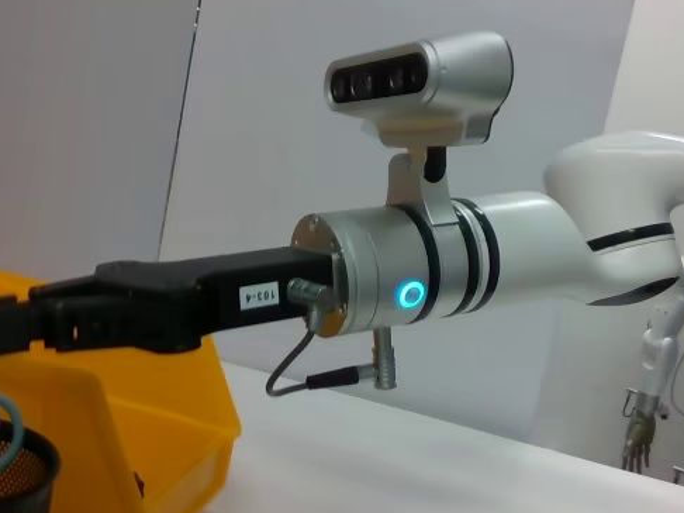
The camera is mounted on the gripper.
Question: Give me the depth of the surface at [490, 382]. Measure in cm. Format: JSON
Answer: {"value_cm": 82.4}

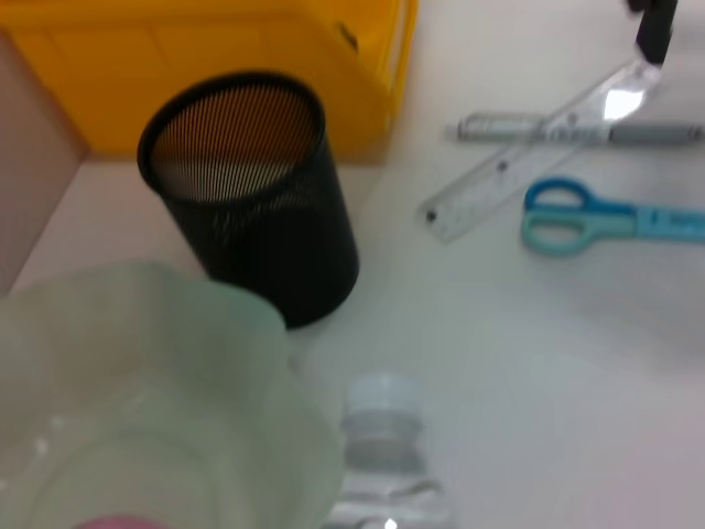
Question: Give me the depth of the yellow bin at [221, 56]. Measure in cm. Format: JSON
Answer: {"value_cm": 35.8}

